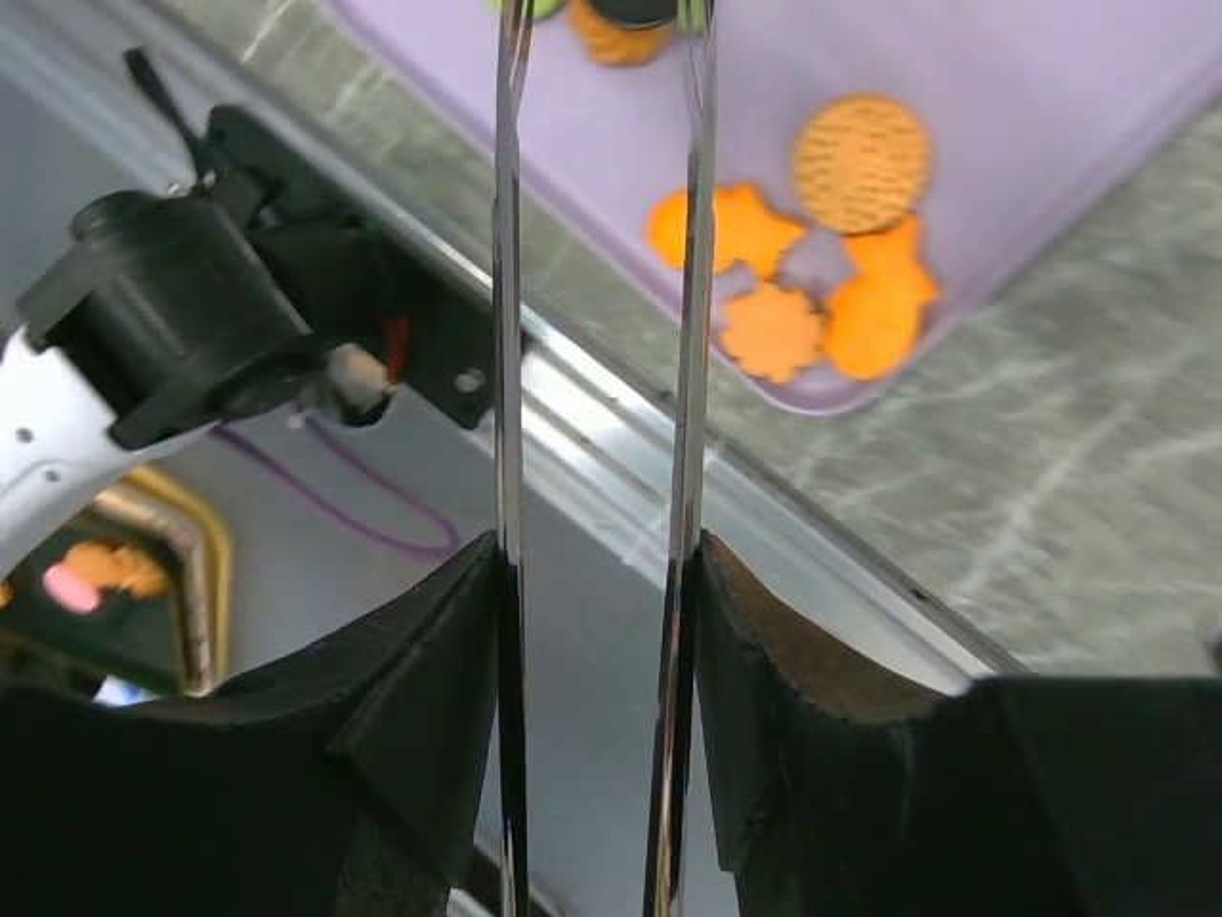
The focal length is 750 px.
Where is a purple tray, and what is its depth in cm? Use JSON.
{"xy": [1045, 100], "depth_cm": 24.7}
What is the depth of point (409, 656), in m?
0.086
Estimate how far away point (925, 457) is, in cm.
32.2
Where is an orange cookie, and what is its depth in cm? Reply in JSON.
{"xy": [774, 325], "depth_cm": 30.4}
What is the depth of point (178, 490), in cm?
53.2
